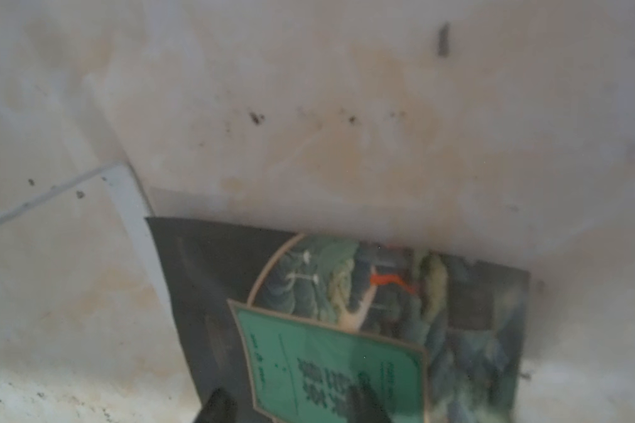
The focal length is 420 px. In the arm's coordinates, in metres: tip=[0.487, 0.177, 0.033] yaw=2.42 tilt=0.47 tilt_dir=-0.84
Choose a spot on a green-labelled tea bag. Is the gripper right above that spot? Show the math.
Green-labelled tea bag: at (385, 329)
Going straight down, the gripper lands at: (322, 350)
Offset right in the picture ≈ 0.015 m
Offset up in the picture ≈ 0.012 m
Picture right, in the arm's axes = (cos(yaw), sin(yaw)) = (cos(2.42), sin(2.42)) = (-0.751, 0.661)
Picture up, in the arm's axes = (-sin(yaw), cos(yaw)) = (-0.661, -0.751)
Move = offset right × picture right + offset up × picture up = 0.015 × (-0.751, 0.661) + 0.012 × (-0.661, -0.751) = (-0.019, 0.001) m
Target = tip + move = (0.487, 0.177) + (-0.019, 0.001) = (0.468, 0.178) m
Length of the move = √((-0.019)² + 0.001²) = 0.019 m
Lined up (within 0.02 m)? 0.019 < 0.02, so yes
